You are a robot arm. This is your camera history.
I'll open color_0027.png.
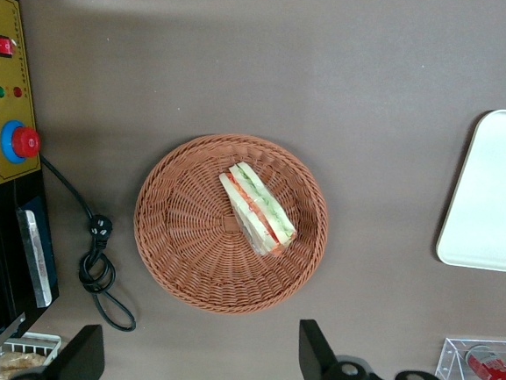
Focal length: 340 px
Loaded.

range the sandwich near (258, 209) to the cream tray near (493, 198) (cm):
40.7
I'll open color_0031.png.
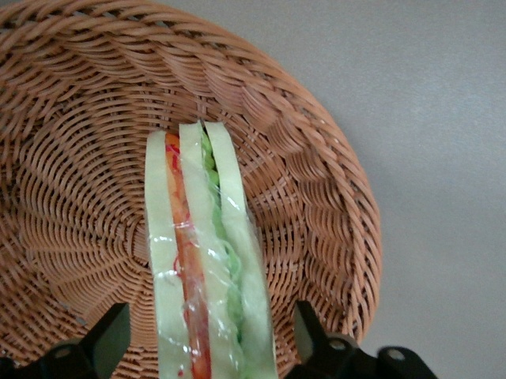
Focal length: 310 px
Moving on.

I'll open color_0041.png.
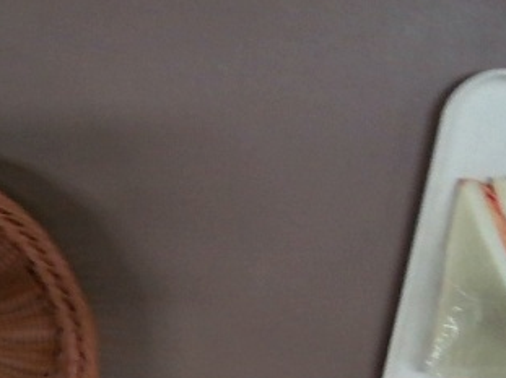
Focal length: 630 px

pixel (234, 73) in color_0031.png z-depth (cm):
14.6
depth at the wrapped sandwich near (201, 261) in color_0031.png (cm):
13.2
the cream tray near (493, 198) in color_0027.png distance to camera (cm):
56.8
